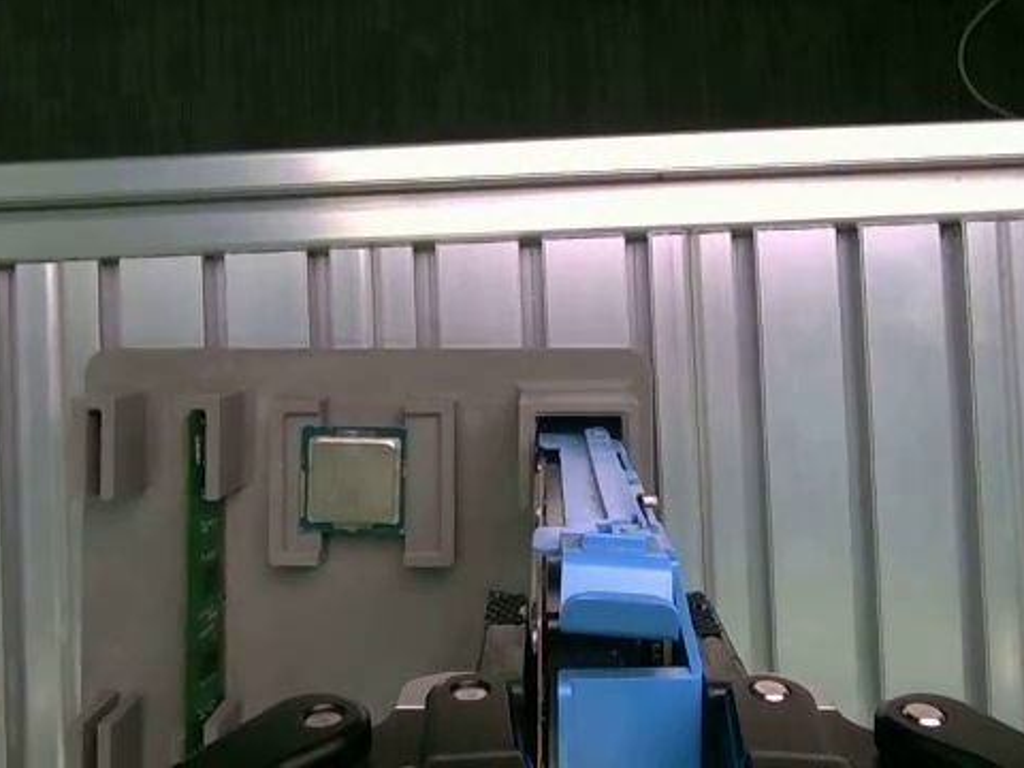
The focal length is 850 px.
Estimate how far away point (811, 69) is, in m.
1.136
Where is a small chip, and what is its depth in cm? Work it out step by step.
Location: (350, 464)
Endpoints: (353, 429), (353, 530)
Span in the image = 530 − 429 = 101 px
Real span ≈ 3.5 cm
Depth = focal length × real span ÷ span in the image = 850 × 3.5 ÷ 101 = 29.5 cm
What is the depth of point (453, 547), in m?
0.295
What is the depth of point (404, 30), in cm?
112.5
